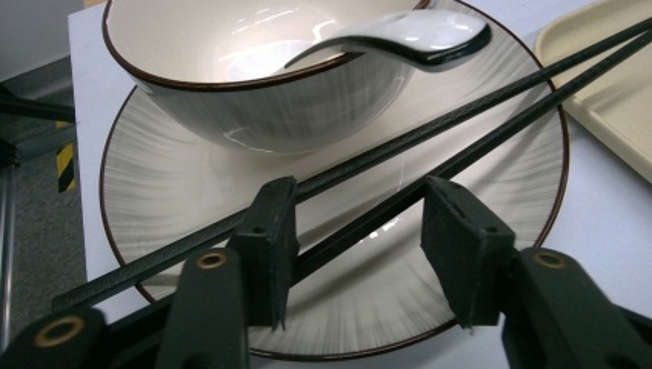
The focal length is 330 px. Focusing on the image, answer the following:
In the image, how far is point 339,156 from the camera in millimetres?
151

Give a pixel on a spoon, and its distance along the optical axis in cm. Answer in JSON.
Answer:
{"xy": [408, 36], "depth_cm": 6.5}

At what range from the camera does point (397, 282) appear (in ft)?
0.385

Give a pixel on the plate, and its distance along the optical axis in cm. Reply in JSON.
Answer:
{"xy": [491, 165], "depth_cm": 13.6}

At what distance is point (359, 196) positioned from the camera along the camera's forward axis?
0.141m

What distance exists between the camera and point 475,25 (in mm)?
62

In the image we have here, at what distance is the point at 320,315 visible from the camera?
0.362 feet

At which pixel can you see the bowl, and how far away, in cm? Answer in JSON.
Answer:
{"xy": [262, 85], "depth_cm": 8.5}

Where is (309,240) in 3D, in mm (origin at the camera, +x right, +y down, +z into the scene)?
(-7, 22, 134)

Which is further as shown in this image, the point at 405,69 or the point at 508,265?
the point at 405,69

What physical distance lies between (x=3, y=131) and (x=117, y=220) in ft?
4.930

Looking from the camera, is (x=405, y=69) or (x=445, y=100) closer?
(x=405, y=69)

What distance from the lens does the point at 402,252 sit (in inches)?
4.95

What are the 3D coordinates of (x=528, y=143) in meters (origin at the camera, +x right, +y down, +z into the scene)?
(0.077, -0.016, 0.127)

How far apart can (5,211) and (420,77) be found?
1.321 m

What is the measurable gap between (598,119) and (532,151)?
4.3cm

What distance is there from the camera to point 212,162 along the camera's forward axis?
157mm

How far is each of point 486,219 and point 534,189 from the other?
0.188 ft

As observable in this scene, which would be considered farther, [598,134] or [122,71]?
[122,71]

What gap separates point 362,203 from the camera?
0.139 meters

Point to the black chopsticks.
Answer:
(426, 131)
